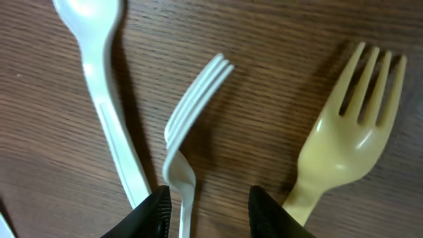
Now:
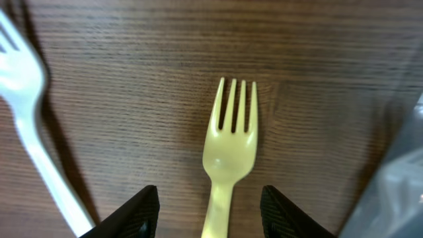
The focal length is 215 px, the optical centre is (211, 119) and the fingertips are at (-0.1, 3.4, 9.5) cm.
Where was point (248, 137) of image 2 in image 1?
[378, 134]
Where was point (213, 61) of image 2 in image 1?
[353, 17]
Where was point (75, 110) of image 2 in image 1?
[146, 60]
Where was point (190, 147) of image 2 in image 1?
[280, 132]
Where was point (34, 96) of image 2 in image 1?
[103, 39]
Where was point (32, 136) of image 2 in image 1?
[99, 86]
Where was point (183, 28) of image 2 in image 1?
out of view
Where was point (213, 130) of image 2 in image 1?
[329, 116]
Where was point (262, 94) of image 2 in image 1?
[408, 77]
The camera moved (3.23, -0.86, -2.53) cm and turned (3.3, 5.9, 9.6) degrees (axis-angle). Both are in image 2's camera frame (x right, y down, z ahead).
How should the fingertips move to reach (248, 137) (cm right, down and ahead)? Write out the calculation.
Same point in image 1: (378, 134)
Lens distortion: small
Corrected for the turn = (378, 134) rotated by (-3.3, -5.9, -9.6) degrees = (347, 121)
Disparity in x = 347 − 248 = 99 px
Pixels from centre = 347 − 211 = 136 px
Depth = (focal length × move right − pixels from centre × move ahead) ÷ disparity = (215 × 3.23 − 136 × (-2.53)) ÷ 99 = (694.45 − (-344.08)) ÷ 99 = 1038.53 ÷ 99 = 10.5 cm
Right of the camera = (x − centre x) × depth ÷ focal length = (248 − 211) × 10.5 ÷ 215 = 1.8 cm
Down from the camera = (y − centre y) × depth ÷ focal length = (137 − 119) × 10.5 ÷ 215 = 0.9 cm
From the fingertips = (right, down, depth) − fingertips = (1.8, 0.9, 10.5) − (-0.1, 3.4, 9.5) = (1.9, -2.5, 1.0) cm
Would closing now pinch that exact spot? no
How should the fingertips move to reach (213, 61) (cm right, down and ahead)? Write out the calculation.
Same point in image 1: (353, 17)
Lens distortion: small
Corrected for the turn = (353, 17) rotated by (-3.3, -5.9, -9.6) degrees = (304, 18)
Disparity in x = 304 − 213 = 91 px
Pixels from centre = 304 − 211 = 93 px
Depth = (focal length × move right − pixels from centre × move ahead) ÷ disparity = (215 × 3.23 − 93 × (-2.53)) ÷ 91 = (694.45 − (-235.29)) ÷ 91 = 929.74 ÷ 91 = 10.2 cm
Right of the camera = (x − centre x) × depth ÷ focal length = (213 − 211) × 10.2 ÷ 215 = 0.1 cm
Down from the camera = (y − centre y) × depth ÷ focal length = (61 − 119) × 10.2 ÷ 215 = -2.8 cm
From the fingertips = (right, down, depth) − fingertips = (0.1, -2.8, 10.2) − (-0.1, 3.4, 9.5) = (0.2, -6.2, 0.7) cm
Would closing now pinch that exact spot? no
